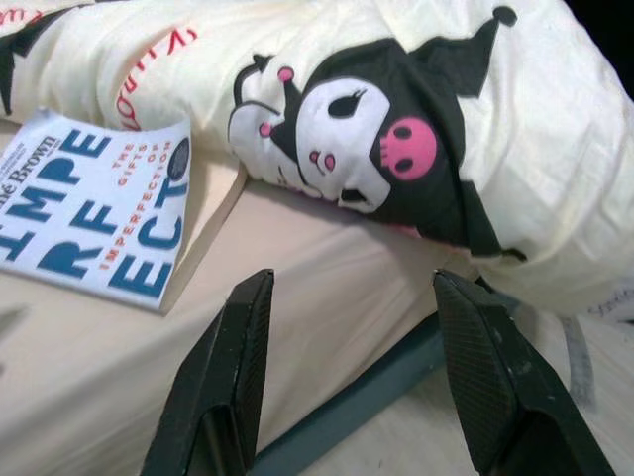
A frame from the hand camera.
The estimated depth of the point at x=482, y=384 from the camera is 7.9 cm.
The straight-line distance between the point at x=482, y=384 and the point at x=225, y=258 is 23.2 cm.
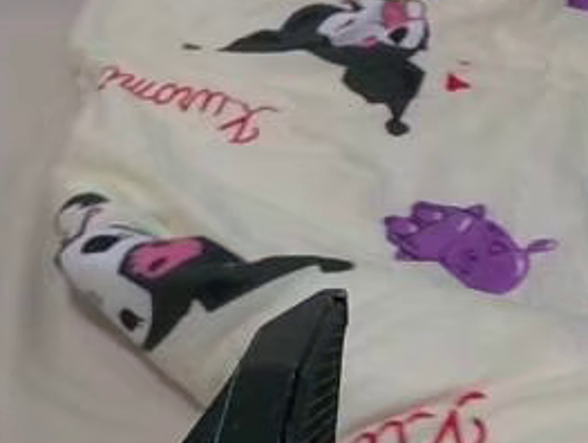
The estimated depth of the point at x=421, y=338 from the camera is 45.3 cm.
The straight-line distance between the point at x=539, y=19 and the point at x=378, y=130 is 23.0 cm.
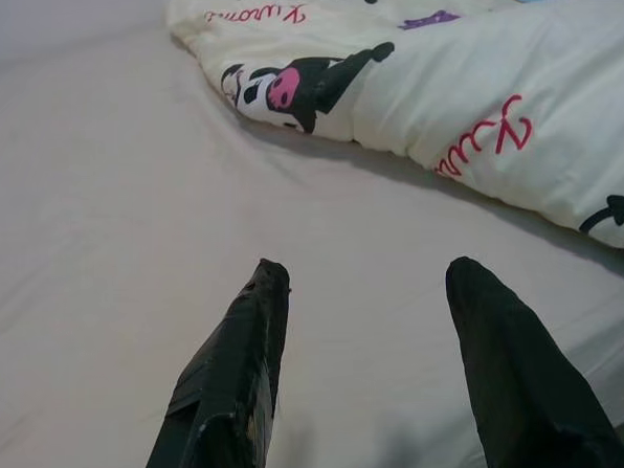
The estimated depth of the point at x=503, y=461 from the camera is 7.2 cm.
The straight-line distance between the point at x=577, y=90 and the point at x=503, y=461 is 31.9 cm.
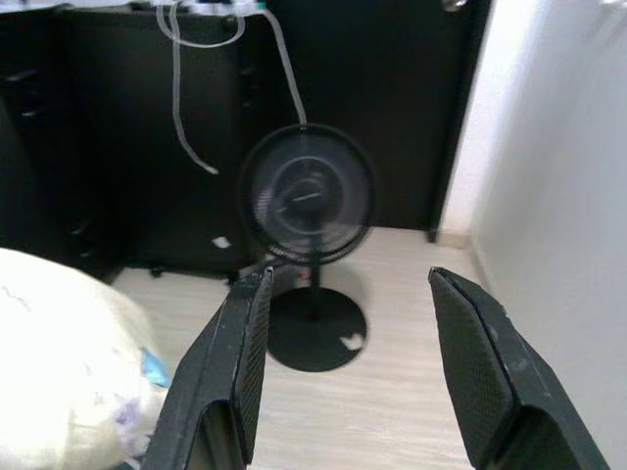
The estimated depth of the point at x=456, y=330 from the camera is 9.3 cm.
The straight-line distance between the point at x=62, y=359 and the point at x=473, y=79 is 128.1 cm.
